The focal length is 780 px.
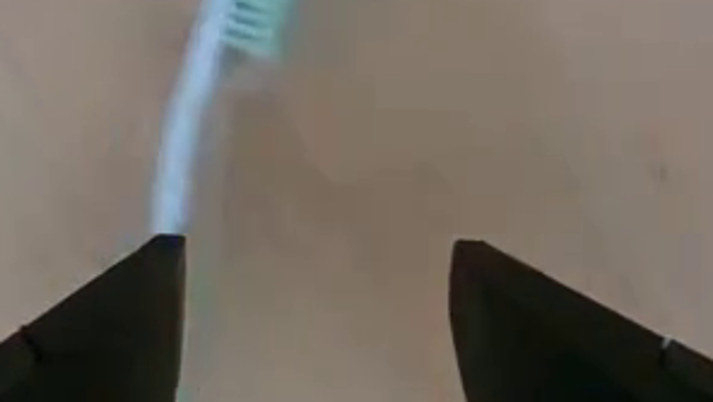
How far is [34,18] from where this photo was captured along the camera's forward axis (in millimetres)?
150

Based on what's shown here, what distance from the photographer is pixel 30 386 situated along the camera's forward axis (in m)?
0.062

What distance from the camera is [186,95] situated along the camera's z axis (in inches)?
6.03

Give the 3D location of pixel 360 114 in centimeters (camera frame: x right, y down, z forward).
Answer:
(0.0, -1.7, 15.7)

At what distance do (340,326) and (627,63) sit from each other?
0.253 feet

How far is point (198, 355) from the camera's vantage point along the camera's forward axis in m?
0.162

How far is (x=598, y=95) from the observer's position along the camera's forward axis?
0.160 m

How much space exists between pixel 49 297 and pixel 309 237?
0.056 metres

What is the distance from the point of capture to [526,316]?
8.6 cm

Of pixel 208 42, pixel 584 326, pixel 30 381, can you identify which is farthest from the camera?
pixel 208 42

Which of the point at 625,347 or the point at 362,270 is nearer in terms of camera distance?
the point at 625,347

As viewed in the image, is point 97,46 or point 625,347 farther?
point 97,46

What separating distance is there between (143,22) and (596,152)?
94 mm

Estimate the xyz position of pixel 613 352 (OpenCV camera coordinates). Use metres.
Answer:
(0.023, 0.014, 0.077)

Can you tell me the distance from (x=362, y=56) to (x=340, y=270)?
4.4cm

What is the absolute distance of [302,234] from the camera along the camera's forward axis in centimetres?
16.0

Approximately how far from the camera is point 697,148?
0.163 metres

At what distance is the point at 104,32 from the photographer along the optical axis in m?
0.151

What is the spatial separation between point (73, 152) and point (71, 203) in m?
0.011

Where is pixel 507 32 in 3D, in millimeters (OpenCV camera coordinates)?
(29, -33, 157)

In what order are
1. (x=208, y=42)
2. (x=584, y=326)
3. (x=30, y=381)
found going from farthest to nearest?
(x=208, y=42), (x=584, y=326), (x=30, y=381)

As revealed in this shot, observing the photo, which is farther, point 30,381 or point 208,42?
point 208,42
